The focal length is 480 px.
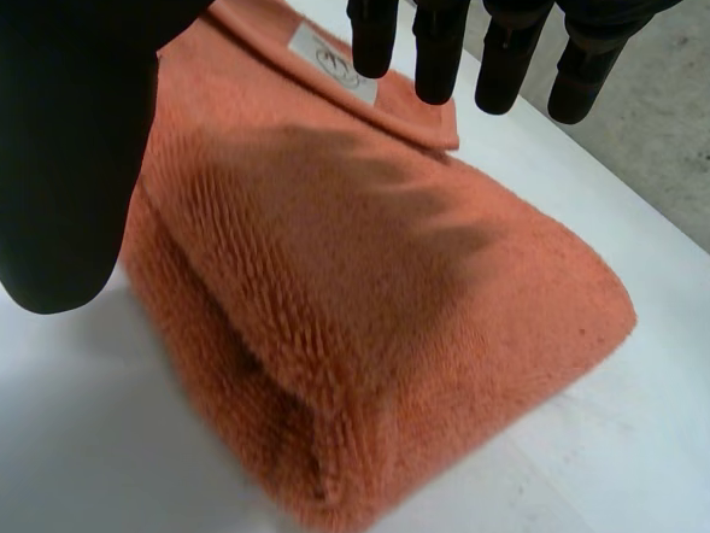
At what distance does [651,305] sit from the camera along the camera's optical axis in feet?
1.091

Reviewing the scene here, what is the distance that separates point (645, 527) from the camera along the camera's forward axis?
174mm

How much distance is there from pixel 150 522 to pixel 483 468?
4.02 inches

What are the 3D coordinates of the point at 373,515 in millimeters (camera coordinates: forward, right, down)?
(124, 5, 66)

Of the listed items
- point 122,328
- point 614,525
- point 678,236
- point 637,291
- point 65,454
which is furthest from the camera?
point 678,236

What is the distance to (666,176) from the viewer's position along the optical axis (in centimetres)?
58.1

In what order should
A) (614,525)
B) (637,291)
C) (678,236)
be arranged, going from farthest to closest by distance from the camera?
(678,236) → (637,291) → (614,525)

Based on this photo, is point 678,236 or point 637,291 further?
point 678,236

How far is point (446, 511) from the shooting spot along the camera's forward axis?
137 mm

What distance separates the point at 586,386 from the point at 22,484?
0.215 metres

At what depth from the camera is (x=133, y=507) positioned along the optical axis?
10.4cm

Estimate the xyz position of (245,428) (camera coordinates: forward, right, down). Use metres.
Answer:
(0.125, -0.029, 0.043)

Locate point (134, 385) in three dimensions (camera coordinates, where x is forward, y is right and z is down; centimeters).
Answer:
(12.1, -5.7, 3.1)

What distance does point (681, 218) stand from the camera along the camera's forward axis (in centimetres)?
58.0

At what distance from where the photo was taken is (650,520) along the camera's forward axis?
0.179 m

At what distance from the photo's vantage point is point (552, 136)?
1.863ft

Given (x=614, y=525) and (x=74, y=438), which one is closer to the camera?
(x=74, y=438)

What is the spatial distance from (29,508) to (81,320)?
4.7 centimetres

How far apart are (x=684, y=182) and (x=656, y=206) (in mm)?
40

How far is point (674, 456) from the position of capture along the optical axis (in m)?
0.216

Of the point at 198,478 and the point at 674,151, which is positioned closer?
the point at 198,478

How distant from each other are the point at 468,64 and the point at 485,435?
56.6cm

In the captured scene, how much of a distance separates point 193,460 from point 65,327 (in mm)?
48
